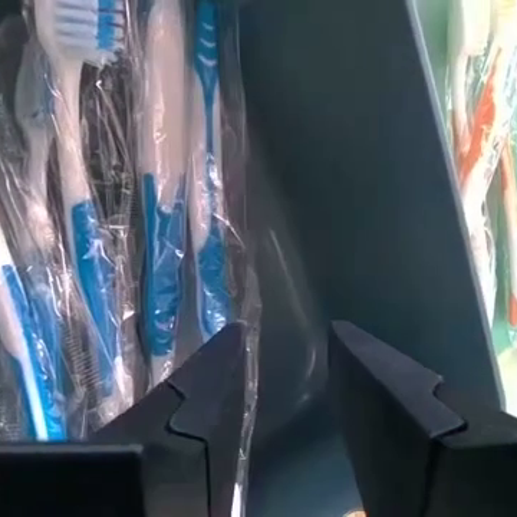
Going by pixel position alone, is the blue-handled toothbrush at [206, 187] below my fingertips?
no
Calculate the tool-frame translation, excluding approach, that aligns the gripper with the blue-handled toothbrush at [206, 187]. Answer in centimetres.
2.4 left and 2.6 up
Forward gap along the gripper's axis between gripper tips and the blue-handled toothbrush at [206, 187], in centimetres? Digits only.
4.4
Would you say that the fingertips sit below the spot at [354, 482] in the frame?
no
